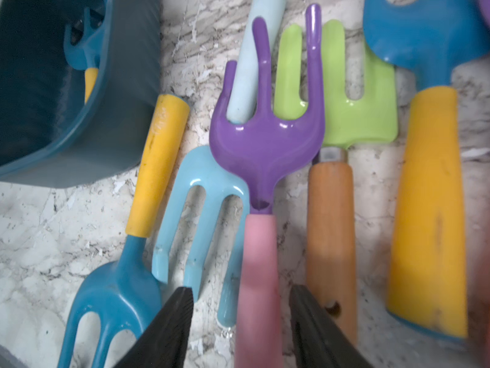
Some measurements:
Measured sideways from the fingers, the position of the light blue fork at pixel (201,171) is 2 centimeters to the left.
The remaining forward travel before the fingers are even with the light blue fork at pixel (201,171) is 6 centimeters.
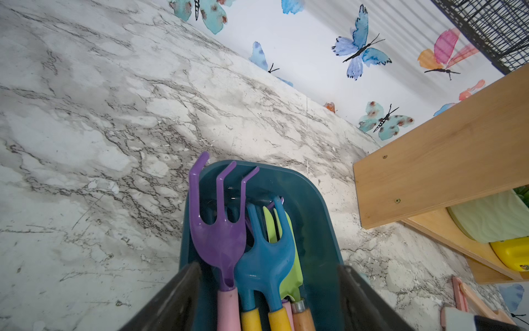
The remaining forward travel before the fingers are even with the dark teal storage box at pixel (276,181) is 14 centimeters.
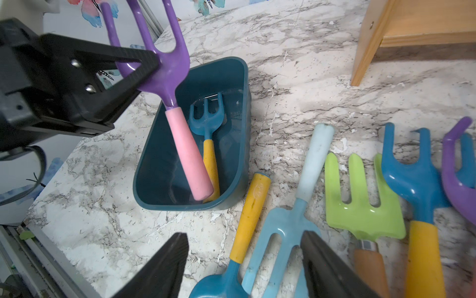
The remaining forward travel before the fingers are even with the green fork at pixel (371,221) is 6 centimeters.
